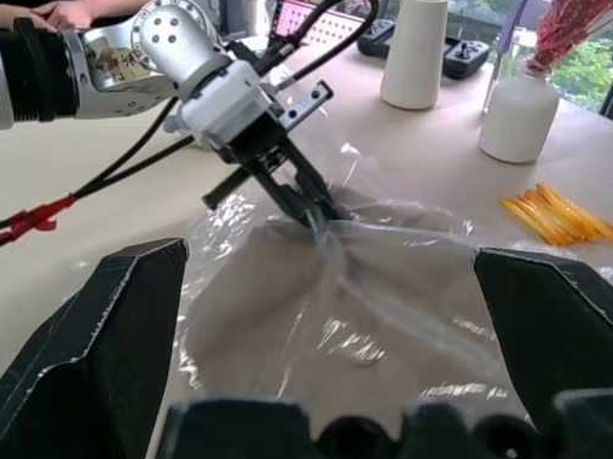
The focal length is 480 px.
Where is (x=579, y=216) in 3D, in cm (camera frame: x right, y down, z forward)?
(24.4, -1.2, 42.5)

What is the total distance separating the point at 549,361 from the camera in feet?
0.251

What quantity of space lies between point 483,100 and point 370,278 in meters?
0.423

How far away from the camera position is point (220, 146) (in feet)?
0.990

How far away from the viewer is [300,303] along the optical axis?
1.018 feet

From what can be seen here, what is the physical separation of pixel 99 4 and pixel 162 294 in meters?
1.020

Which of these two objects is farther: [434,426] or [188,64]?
[188,64]

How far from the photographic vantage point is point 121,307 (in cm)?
6.6

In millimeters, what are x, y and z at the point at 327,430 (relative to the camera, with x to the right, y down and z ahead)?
(2, 21, 50)

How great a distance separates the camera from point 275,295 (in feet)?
1.035

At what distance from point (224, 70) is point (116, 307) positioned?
0.818 ft

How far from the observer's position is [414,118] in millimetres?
586

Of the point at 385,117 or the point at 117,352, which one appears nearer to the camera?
the point at 117,352

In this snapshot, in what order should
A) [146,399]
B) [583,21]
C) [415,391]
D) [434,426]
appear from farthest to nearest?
1. [583,21]
2. [415,391]
3. [146,399]
4. [434,426]

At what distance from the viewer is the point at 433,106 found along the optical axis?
2.033ft

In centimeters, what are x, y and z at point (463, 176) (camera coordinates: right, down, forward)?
(15.8, -5.3, 47.8)

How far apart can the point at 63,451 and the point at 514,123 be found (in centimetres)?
51.5

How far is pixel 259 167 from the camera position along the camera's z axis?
0.318 m

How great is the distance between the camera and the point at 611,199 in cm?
45.9

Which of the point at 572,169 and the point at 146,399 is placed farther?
the point at 572,169

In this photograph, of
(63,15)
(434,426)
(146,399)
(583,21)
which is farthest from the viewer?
(63,15)

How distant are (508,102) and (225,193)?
0.323 meters

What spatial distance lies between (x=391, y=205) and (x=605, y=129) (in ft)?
1.175
